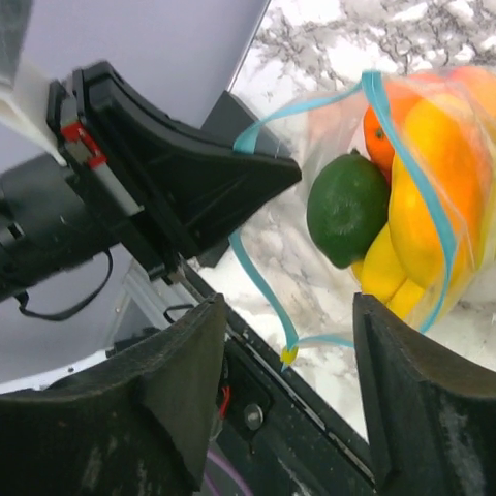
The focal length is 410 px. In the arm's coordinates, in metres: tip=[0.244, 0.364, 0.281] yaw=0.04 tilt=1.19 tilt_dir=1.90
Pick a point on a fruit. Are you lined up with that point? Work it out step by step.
Fruit: at (348, 198)
Where the gripper would land if it went straight down: (429, 319)
Error right in the picture ~ -0.047 m
Error up in the picture ~ 0.087 m
Picture right, in the arm's axes = (cos(yaw), sin(yaw)) = (cos(0.04), sin(0.04)) = (0.999, 0.040)
Picture up, in the arm's axes = (-sin(yaw), cos(yaw)) = (-0.040, 0.999)
Move = error right * picture right + error up * picture up = -0.047 * (0.999, 0.040) + 0.087 * (-0.040, 0.999) = (-0.050, 0.085) m
New position = tip + move = (0.244, 0.364) + (-0.050, 0.085) = (0.194, 0.449) m
Distance to move = sqrt((-0.050)**2 + 0.085**2) = 0.099 m
Lined up (within 0.02 m)? 0.099 >= 0.02, so no
